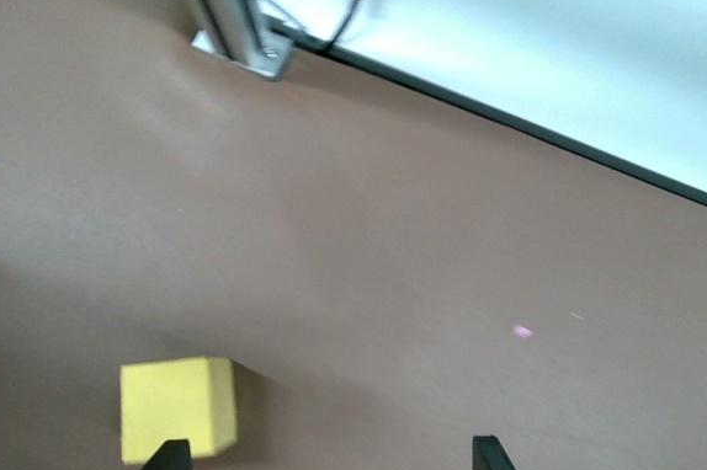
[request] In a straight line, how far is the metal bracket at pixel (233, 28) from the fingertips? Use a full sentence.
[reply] From the end effector fingertips to the metal bracket at pixel (233, 28) it is 0.326 m.
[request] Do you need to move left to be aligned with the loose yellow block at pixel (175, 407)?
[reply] yep
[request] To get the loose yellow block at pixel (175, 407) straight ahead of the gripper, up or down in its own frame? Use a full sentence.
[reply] In gripper coordinates, pointing straight at the loose yellow block at pixel (175, 407) requires the gripper to move down.
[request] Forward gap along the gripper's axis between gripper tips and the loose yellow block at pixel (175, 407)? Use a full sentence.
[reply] Projected onto the approach axis, the distance from the fingertips to the loose yellow block at pixel (175, 407) comes to 0.146 m.
